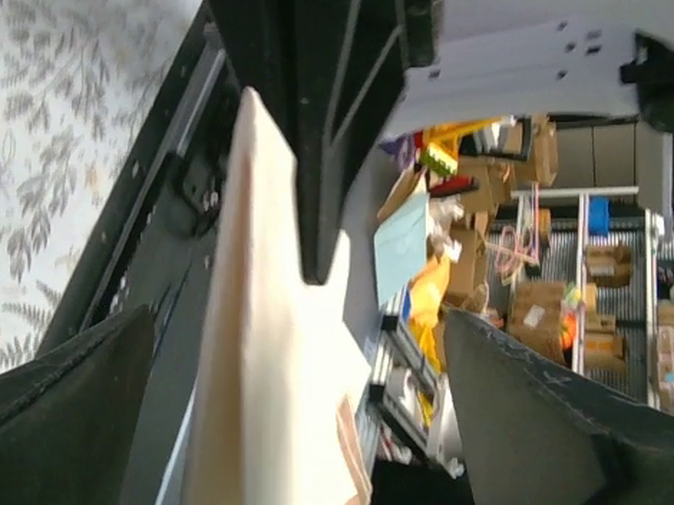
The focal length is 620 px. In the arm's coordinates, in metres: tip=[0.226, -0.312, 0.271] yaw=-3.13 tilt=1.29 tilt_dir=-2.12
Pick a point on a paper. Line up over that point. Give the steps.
Paper: pixel (277, 481)
Spot straight below the gripper: (290, 322)
Offset right in the picture ≈ -0.013 m
Offset up in the picture ≈ -0.034 m
Picture right, in the arm's axes = (cos(yaw), sin(yaw)) = (cos(-3.13), sin(-3.13)) = (-1.000, -0.012)
Picture up, in the arm's axes = (-sin(yaw), cos(yaw)) = (0.012, -1.000)
Move = offset right · picture right + offset up · picture up = -0.013 · (-1.000, -0.012) + (-0.034) · (0.012, -1.000) = (0.013, 0.034) m
Goal = tip + move = (0.226, -0.312) + (0.013, 0.034) = (0.239, -0.278) m
Length of the move = √(0.013² + 0.034²) = 0.036 m
Lined up to begin with (within 0.02 m)? 0.036 ≥ 0.02, so no
